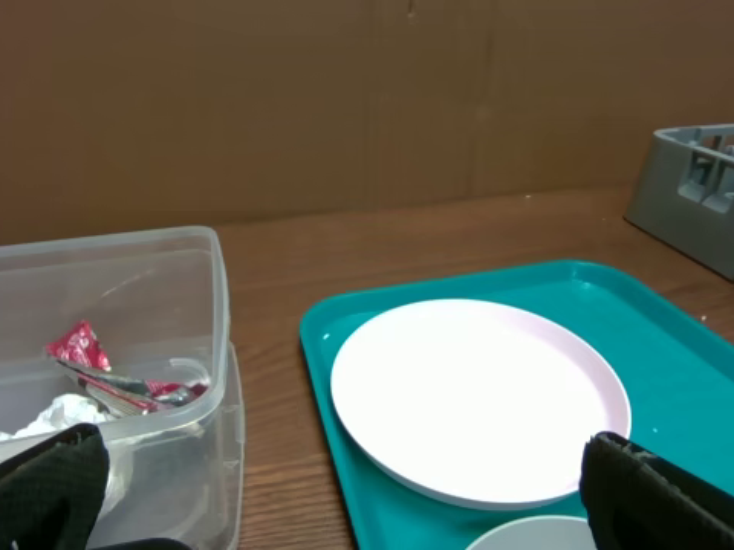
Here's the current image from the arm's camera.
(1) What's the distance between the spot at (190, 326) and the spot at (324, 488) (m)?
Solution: My estimate is 0.158 m.
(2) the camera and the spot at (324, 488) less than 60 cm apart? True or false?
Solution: True.
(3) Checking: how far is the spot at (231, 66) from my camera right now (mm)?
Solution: 515 mm from the camera.
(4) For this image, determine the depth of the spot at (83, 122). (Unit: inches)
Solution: Depth: 19.9 in.
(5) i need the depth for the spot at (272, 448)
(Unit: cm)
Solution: Its depth is about 30.4 cm.
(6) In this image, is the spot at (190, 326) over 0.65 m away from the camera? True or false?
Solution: False.
